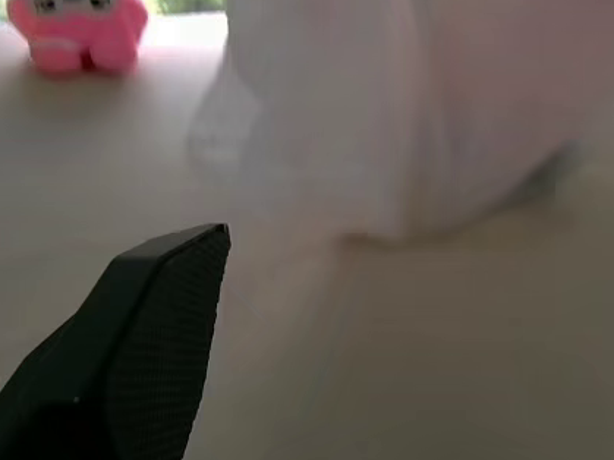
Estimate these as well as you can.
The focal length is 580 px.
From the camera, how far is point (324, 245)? about 9 inches
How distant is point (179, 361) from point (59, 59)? about 17 inches
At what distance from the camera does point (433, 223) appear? about 10 inches
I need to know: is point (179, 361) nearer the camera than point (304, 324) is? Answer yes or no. yes
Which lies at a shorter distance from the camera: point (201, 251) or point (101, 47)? point (201, 251)
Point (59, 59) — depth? about 18 inches
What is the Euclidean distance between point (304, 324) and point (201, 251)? about 4 inches
